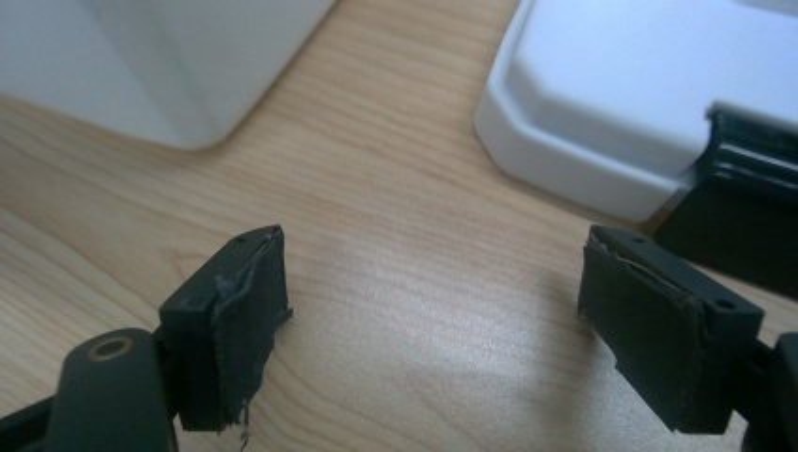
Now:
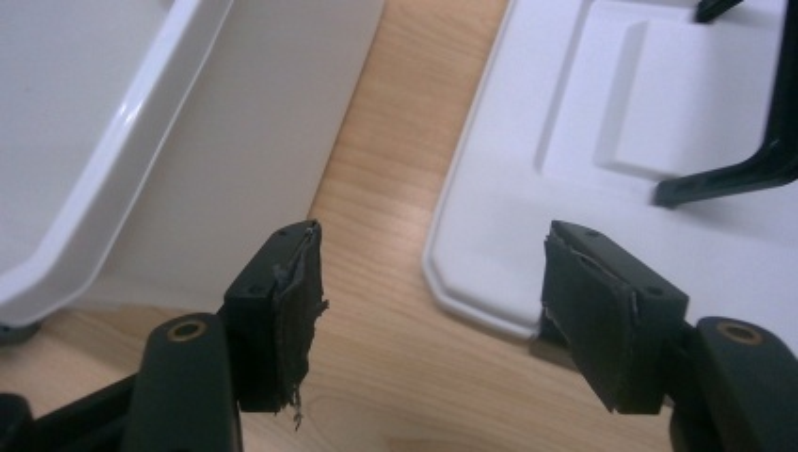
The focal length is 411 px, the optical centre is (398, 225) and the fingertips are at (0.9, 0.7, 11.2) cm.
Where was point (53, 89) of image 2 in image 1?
out of view
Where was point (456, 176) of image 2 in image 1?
out of view
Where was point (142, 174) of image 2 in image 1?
out of view
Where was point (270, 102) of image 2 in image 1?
out of view
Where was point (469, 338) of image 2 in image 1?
[549, 220]
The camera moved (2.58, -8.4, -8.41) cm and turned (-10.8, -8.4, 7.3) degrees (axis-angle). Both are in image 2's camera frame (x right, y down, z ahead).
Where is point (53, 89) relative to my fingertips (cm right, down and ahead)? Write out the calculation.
Match in image 1: out of view, so can't triangulate
Depth by eye ~ 23.6 cm
Right of the camera ~ -20.0 cm
Down from the camera ~ -7.9 cm
From the fingertips = (right, down, depth) - fingertips = (-20.0, -7.9, 23.6) - (0.9, 0.7, 11.2) = (-20.9, -8.6, 12.4) cm
Would closing now pinch that exact spot? no
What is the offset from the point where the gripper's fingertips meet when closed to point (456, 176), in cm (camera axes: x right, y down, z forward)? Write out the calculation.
Match in image 1: out of view, so can't triangulate
Depth by eye ~ 18.8 cm
Right of the camera = (x - centre x) * depth / focal length = (456 - 398) * 18.8 / 411 = 2.7 cm
Down from the camera = (y - centre y) * depth / focal length = (176 - 225) * 18.8 / 411 = -2.2 cm
From the fingertips = (right, down, depth) - fingertips = (2.7, -2.2, 18.8) - (0.9, 0.7, 11.2) = (1.8, -2.9, 7.6) cm
Would closing now pinch that exact spot? no
